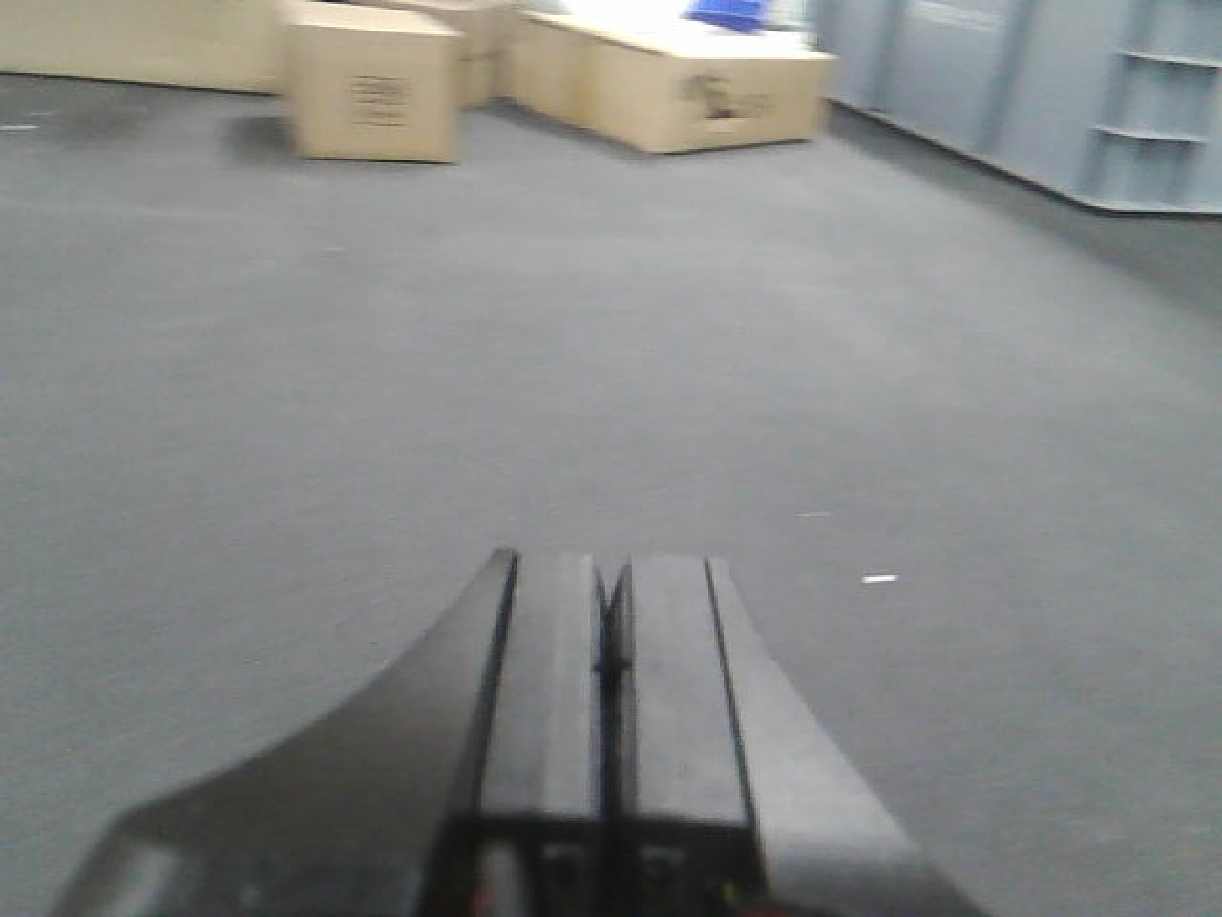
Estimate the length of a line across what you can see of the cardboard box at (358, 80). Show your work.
True size ≈ 12.6 cm
Endpoints: (289, 78), (457, 84)
Size in pixels = √((457 − 289)² + (84 − 78)²) = 168 px
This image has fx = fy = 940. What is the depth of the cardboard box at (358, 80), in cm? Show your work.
Depth = focal length × true size / size in pixels = 940 × 12.6 / 168 = 70.5 cm
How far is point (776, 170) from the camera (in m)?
0.900
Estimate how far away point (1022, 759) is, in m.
0.277
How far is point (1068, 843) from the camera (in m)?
0.252
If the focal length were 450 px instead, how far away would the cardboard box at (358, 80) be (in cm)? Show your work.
Depth = focal length × true size / size in pixels = 450 × 12.6 / 168 = 33.8 cm
